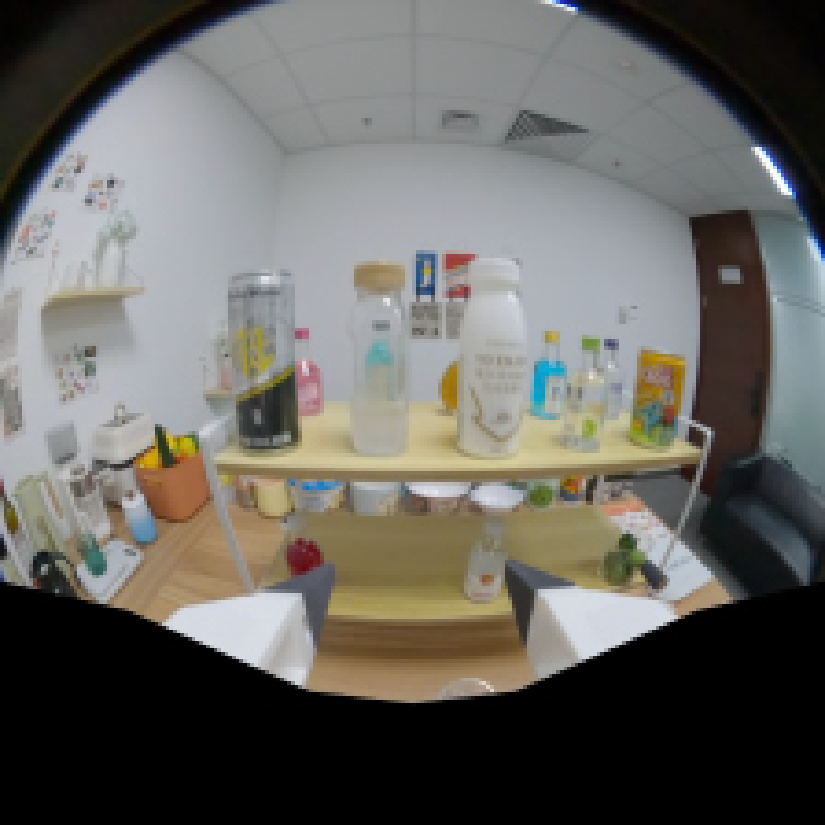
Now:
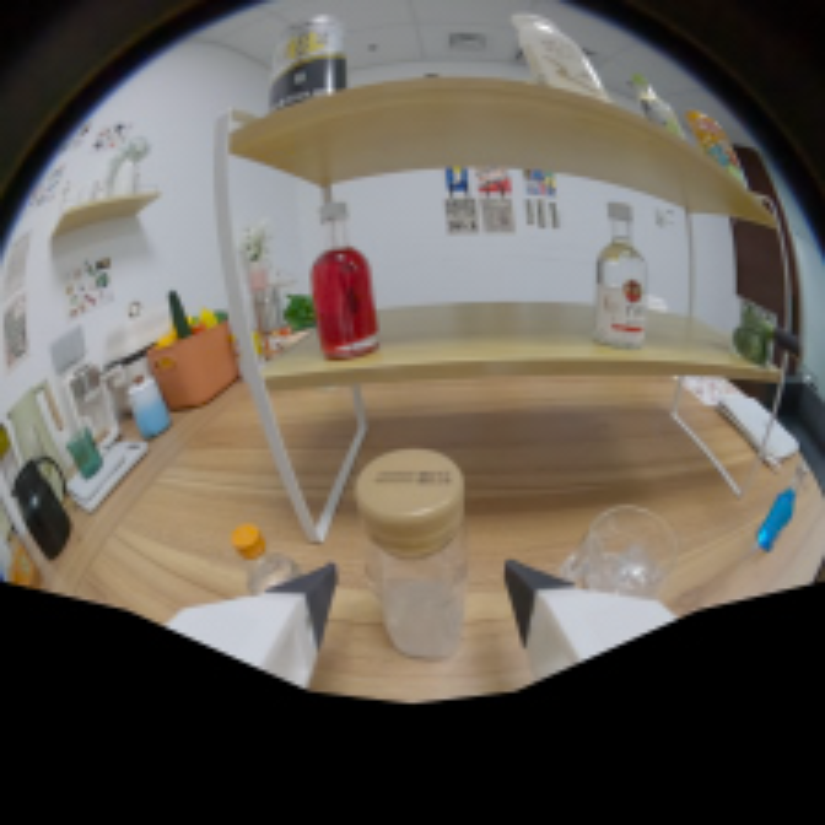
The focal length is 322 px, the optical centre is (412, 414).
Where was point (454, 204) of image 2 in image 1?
[420, 308]
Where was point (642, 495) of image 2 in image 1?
[516, 649]
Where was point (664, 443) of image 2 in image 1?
hidden
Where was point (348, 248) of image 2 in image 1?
[306, 544]
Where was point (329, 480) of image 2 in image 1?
hidden
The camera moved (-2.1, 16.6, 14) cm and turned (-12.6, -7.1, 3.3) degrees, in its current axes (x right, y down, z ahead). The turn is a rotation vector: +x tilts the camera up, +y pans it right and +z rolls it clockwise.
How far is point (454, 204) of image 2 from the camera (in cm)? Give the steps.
Same point in image 1: (420, 308)
Lens distortion: too large to triangulate
Depth ~ 160.9 cm
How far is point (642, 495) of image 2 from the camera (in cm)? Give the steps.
Same point in image 1: (516, 649)
Lens distortion: too large to triangulate
Depth ~ 26.1 cm
